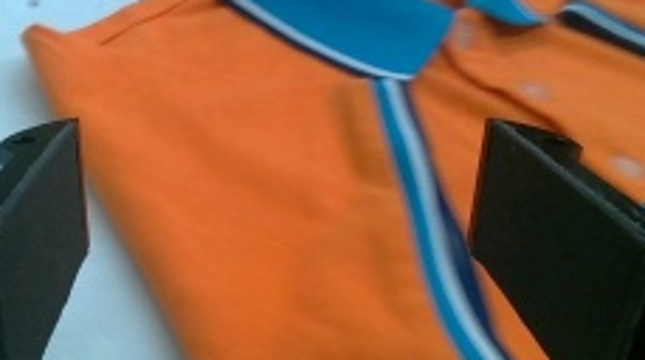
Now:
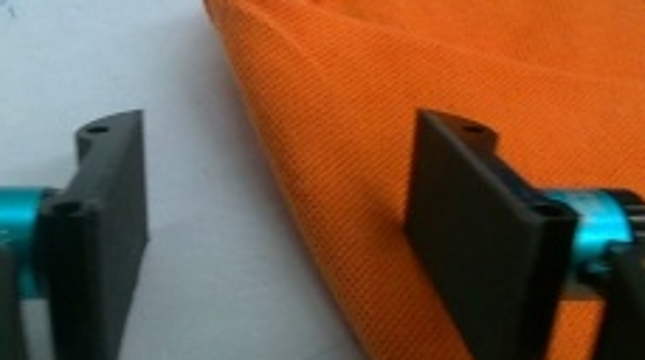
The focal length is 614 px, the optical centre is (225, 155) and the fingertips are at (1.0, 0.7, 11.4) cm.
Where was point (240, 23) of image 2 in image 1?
[38, 47]
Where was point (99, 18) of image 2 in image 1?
out of view
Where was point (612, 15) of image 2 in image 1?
[260, 52]
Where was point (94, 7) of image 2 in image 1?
out of view
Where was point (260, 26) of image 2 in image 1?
[49, 48]
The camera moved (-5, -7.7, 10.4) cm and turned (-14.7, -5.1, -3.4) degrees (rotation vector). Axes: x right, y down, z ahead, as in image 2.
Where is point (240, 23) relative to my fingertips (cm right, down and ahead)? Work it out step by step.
Match in image 1: (38, 47)
Lens distortion: small
Without the rotation = (38, 47) rotated by (14.7, 5.1, 3.4) degrees = (95, -133)
Disparity in y = -133 - 23 = -156 px
Pixels from centre = -133 - 155 = -288 px
Depth = (focal length * move down - pixels from centre * move ahead) / disparity = (614 * (-7.7) - (-288) * 10.4) / (-156) = (-4727.8 - (-2995.2)) / (-156) = -1732.6 / (-156) = 11.1 cm
Right of the camera = (x - centre x) * depth / focal length = (240 - 225) * 11.1 / 614 = 0.3 cm
Down from the camera = (y - centre y) * depth / focal length = (23 - 155) * 11.1 / 614 = -2.4 cm
From the fingertips = (right, down, depth) - fingertips = (0.3, -2.4, 11.1) - (1.0, 0.7, 11.4) = (-0.7, -3.1, -0.3) cm
Between the fingers? no
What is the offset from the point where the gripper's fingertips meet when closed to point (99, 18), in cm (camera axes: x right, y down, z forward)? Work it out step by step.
Match in image 1: out of view, so can't triangulate
Depth by eye: about 13.3 cm
Right of the camera = (x - centre x) * depth / focal length = (99 - 225) * 13.3 / 614 = -2.7 cm
Down from the camera = (y - centre y) * depth / focal length = (18 - 155) * 13.3 / 614 = -3.0 cm
From the fingertips = (right, down, depth) - fingertips = (-2.7, -3.0, 13.3) - (1.0, 0.7, 11.4) = (-3.7, -3.7, 1.9) cm
Between the fingers? no
